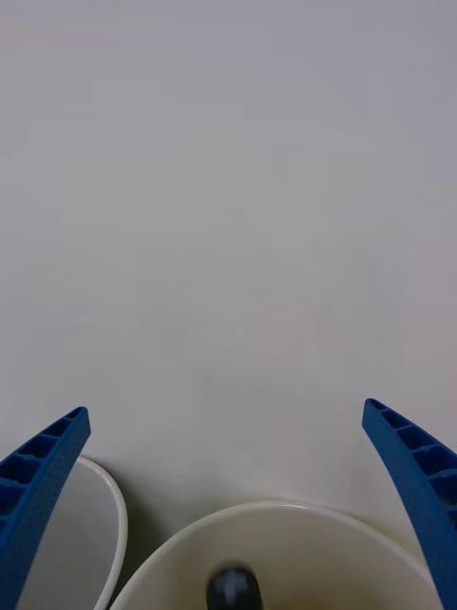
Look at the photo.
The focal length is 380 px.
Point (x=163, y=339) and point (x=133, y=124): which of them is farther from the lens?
point (x=163, y=339)
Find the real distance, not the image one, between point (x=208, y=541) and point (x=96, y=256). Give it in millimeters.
215
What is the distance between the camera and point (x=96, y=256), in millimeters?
253
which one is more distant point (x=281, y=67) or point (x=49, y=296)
point (x=49, y=296)
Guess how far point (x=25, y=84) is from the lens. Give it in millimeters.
236
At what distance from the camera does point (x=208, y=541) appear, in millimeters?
264
